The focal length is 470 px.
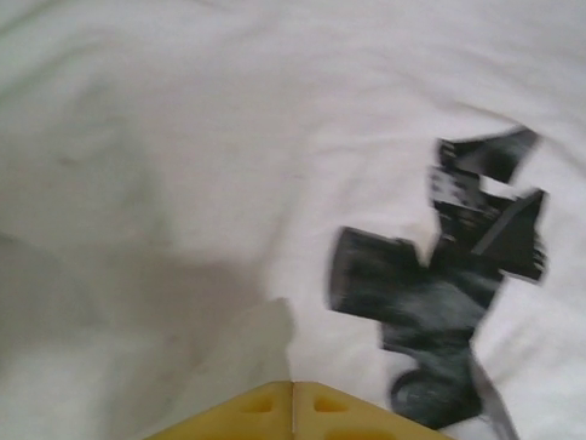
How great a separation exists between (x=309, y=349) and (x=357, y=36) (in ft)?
0.491

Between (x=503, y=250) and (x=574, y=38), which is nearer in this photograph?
(x=503, y=250)

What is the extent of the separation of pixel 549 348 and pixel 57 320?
0.688ft

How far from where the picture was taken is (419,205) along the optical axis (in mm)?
217

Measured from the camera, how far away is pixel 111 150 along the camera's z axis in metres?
0.192

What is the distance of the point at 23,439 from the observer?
0.160 m

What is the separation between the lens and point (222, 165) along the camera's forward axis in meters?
0.201

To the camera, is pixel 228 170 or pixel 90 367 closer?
pixel 90 367

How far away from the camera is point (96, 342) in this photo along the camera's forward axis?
17.3 centimetres

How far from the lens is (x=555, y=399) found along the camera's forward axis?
20.9cm

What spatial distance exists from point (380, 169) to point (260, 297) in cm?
8.1

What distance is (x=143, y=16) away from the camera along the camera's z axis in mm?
209

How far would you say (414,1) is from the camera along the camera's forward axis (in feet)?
0.804

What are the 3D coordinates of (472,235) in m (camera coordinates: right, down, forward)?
(0.082, 0.007, 0.217)

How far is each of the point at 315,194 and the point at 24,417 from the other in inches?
5.50

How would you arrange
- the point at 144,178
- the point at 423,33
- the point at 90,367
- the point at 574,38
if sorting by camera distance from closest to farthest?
the point at 90,367
the point at 144,178
the point at 423,33
the point at 574,38

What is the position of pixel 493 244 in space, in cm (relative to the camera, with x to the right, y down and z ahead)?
(9.2, 1.1, 21.8)

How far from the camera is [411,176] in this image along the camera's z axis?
0.220 meters

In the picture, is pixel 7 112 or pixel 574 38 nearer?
pixel 7 112

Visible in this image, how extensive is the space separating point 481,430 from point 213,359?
117 mm

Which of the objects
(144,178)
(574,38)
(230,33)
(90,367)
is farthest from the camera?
(574,38)

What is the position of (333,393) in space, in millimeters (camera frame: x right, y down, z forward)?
(7, 31, 84)

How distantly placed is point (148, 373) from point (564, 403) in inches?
7.13
